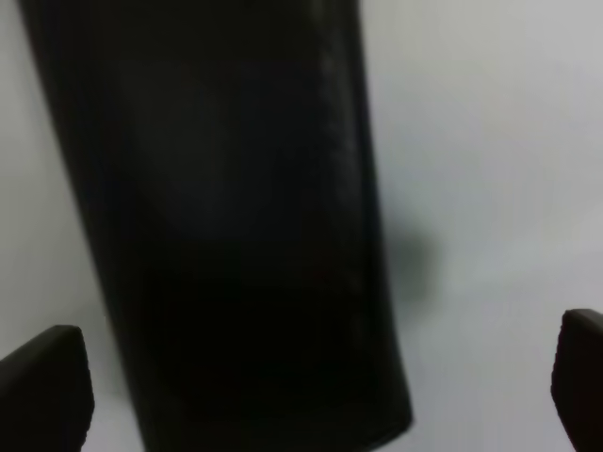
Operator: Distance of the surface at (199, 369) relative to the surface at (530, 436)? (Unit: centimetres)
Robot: ~9.6 centimeters.
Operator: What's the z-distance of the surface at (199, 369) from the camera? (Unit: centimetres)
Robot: ~14.0 centimeters.
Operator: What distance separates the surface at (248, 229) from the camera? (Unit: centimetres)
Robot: ~13.0 centimeters.
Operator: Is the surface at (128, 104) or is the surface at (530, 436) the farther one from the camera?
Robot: The surface at (530, 436).
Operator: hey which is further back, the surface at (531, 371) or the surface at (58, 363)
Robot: The surface at (531, 371).
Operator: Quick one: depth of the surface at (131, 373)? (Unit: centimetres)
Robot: ~14.3 centimeters.
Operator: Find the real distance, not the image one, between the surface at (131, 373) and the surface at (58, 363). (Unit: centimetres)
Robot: ~3.9 centimeters.
